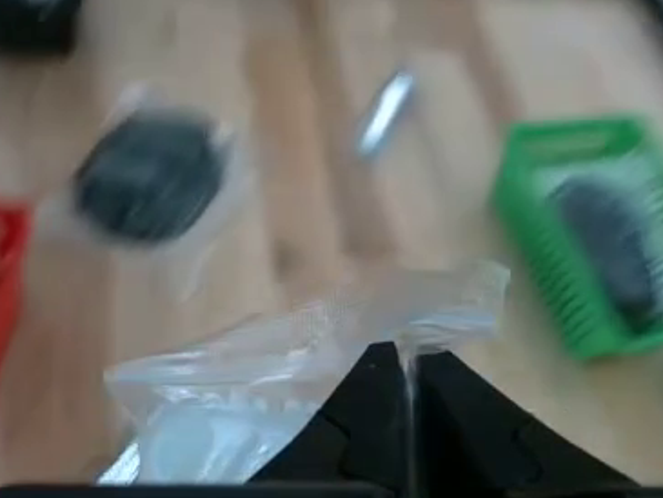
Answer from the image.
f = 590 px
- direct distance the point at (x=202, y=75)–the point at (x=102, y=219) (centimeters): 13
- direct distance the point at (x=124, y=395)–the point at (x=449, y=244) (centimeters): 21
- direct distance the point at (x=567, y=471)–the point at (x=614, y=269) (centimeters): 31
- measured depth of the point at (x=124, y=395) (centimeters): 28
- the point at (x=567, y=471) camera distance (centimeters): 6
